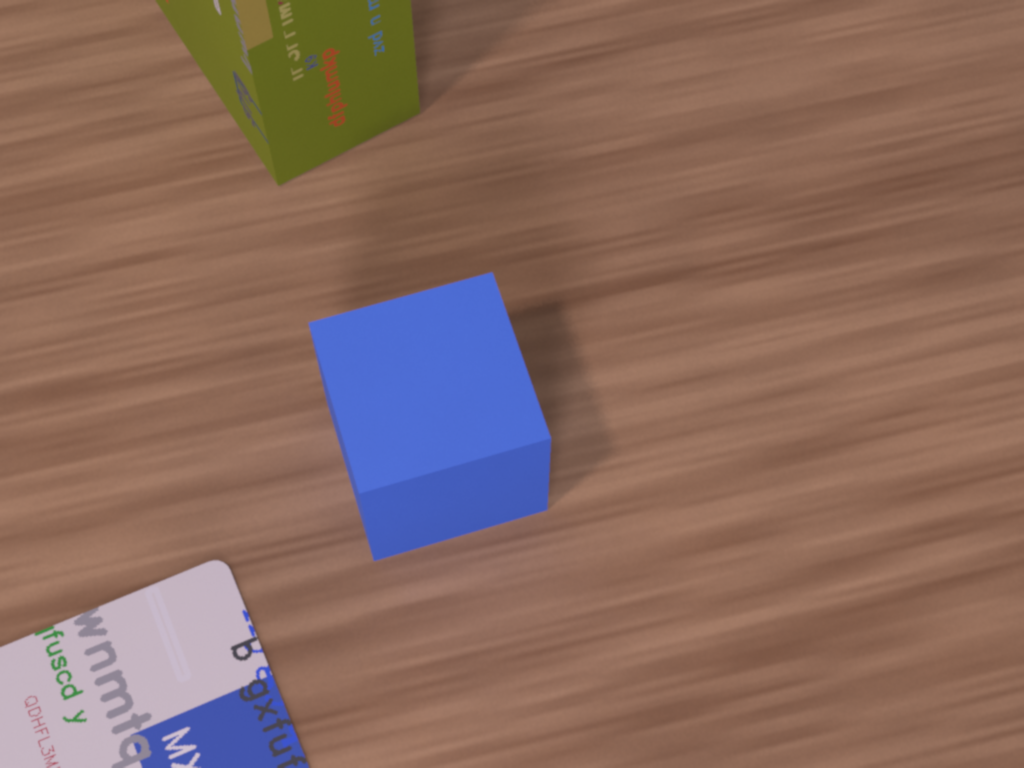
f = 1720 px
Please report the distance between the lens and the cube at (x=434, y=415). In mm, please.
303
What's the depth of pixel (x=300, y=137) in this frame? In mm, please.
354
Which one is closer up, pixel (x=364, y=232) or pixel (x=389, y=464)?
pixel (x=389, y=464)
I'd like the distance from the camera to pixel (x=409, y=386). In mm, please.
306
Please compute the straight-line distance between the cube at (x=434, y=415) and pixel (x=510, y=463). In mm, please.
16
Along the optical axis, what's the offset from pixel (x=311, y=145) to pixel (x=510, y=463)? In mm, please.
-52
